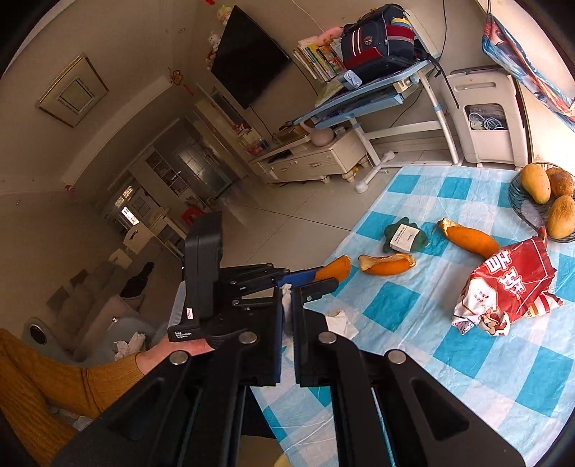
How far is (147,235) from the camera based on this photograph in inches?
99.90

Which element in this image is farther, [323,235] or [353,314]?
[323,235]

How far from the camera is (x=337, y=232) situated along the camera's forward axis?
118.5 cm

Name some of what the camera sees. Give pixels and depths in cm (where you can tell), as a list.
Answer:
- tissue (286, 302)
- loose peel (386, 264): 26.6 cm
- table (467, 359)
- held peel (334, 269): 23.4 cm

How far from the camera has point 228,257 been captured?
6.690ft

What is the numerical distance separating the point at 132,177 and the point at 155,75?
2.60 m

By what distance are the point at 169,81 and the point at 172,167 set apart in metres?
2.23

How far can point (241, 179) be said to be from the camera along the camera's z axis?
4.59m

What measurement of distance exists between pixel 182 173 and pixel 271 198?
3.15m

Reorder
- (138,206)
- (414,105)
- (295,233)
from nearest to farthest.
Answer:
(414,105), (295,233), (138,206)

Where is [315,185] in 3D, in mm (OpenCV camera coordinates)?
(239, -477, 1845)

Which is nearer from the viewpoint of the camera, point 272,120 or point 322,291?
point 322,291

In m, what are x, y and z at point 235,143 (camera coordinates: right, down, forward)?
(-0.984, -1.853, 3.824)

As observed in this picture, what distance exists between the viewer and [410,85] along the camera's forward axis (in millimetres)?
580

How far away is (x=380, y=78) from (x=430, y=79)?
0.36m

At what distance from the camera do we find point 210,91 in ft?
8.57

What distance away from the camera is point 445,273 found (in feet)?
0.69

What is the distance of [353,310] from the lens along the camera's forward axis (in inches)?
10.53
